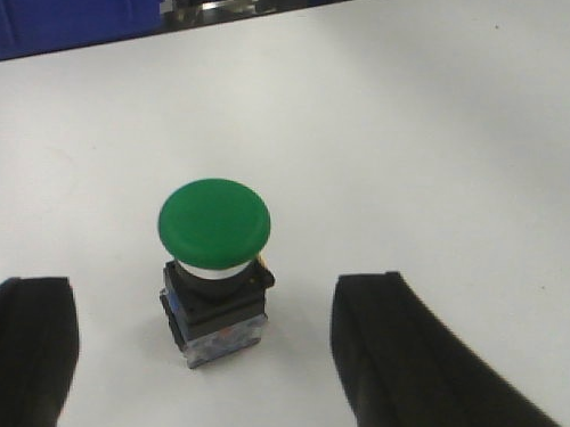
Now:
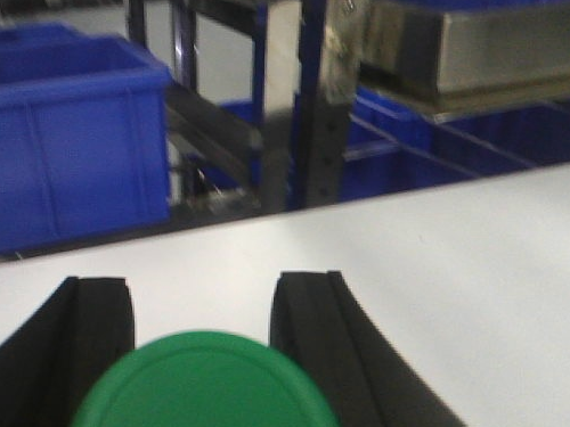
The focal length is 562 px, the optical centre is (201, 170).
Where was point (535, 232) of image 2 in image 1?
out of view
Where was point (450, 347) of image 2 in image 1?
[550, 148]
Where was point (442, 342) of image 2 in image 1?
[538, 142]
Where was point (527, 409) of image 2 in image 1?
out of view
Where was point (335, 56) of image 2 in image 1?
out of view
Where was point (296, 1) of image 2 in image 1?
out of view
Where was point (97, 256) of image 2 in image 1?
[68, 61]
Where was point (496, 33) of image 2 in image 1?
out of view
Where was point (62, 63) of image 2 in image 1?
out of view
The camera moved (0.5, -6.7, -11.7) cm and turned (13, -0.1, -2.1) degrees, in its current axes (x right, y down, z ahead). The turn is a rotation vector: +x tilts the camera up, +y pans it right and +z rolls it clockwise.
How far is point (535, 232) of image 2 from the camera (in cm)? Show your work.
In image 1: out of view, so can't triangulate
Depth by eye ≈ 53.9 cm
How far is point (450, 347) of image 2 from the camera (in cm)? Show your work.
In image 1: (550, 148)
Lens distortion: small
Corrected for the turn = (550, 148) rotated by (-13, 0.1, 2.1) degrees = (556, 290)
Parallax in x = 556 - 450 = 106 px
Pixels from centre = 556 - 201 = 355 px
Depth = (focal length * move right - pixels from centre * move ahead) / parallax = (562 * 0.5 - 355 * (-11.7)) / 106 = (281 - (-4153.5)) / 106 = 4434.5 / 106 = 41.8 cm
